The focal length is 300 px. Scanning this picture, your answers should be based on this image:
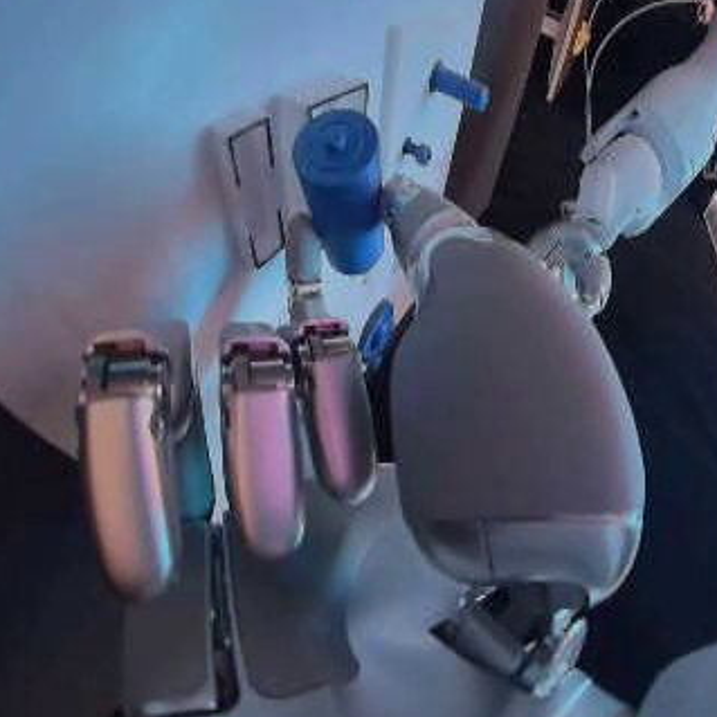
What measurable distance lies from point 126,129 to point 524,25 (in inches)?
21.33

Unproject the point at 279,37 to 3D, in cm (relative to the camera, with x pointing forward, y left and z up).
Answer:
(9.1, 3.4, 10.0)

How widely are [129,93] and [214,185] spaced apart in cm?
4.6

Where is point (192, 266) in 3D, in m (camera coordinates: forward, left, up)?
(0.120, 0.073, 0.030)

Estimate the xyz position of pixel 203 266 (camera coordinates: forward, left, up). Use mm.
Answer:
(125, 70, 31)

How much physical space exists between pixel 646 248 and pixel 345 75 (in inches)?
75.80

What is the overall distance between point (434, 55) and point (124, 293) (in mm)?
233

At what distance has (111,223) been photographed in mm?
81

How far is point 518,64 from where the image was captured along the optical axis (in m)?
0.370

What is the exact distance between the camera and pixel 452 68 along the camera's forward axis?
0.203 meters

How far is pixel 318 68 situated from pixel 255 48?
37 millimetres

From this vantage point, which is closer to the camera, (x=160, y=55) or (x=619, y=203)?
(x=160, y=55)

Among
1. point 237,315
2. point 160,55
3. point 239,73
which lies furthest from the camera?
point 237,315

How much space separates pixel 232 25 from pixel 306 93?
0.041 m

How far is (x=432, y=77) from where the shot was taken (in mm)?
178

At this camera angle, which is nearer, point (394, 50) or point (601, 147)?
point (394, 50)

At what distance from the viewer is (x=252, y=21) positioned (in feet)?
0.259

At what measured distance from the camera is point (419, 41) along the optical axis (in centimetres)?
15.3

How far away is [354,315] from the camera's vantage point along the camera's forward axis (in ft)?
0.994

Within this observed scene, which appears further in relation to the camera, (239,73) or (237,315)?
(237,315)

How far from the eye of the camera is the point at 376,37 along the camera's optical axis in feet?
0.416

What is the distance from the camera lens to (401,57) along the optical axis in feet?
0.490

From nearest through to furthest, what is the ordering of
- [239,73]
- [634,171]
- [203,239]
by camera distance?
[239,73], [203,239], [634,171]
